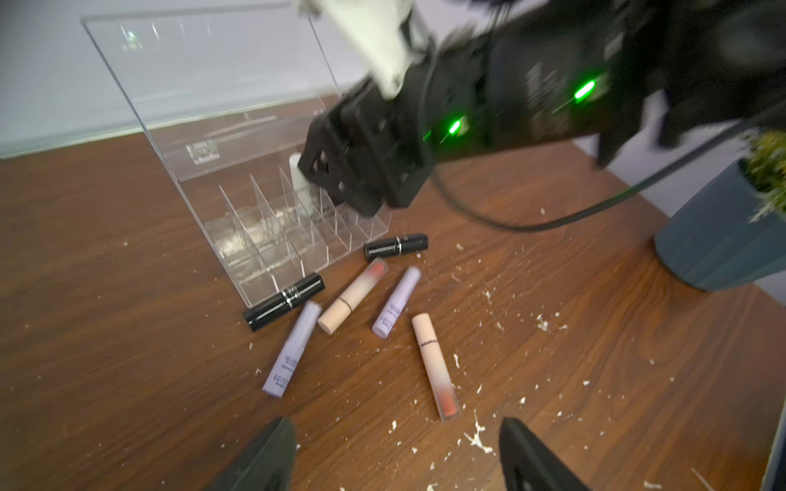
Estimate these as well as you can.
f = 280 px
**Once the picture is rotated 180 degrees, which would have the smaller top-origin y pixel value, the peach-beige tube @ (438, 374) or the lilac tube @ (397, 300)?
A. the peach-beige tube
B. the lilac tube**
A

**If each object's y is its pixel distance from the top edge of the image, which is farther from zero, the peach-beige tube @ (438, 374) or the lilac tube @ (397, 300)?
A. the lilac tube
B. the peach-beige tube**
B

